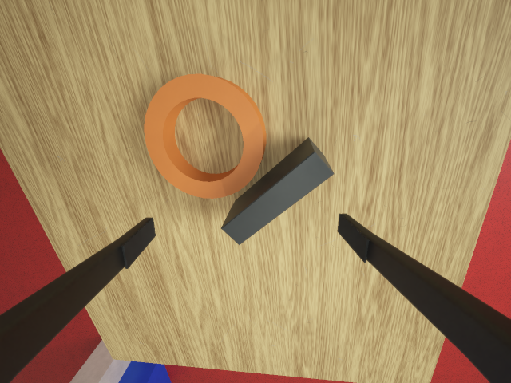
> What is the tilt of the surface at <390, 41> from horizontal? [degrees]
About 0 degrees.
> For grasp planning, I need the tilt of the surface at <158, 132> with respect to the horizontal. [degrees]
About 2 degrees.
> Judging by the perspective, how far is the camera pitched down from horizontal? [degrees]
About 65 degrees.
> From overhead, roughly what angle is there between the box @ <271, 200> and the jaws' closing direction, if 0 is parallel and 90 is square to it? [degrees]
About 44 degrees.
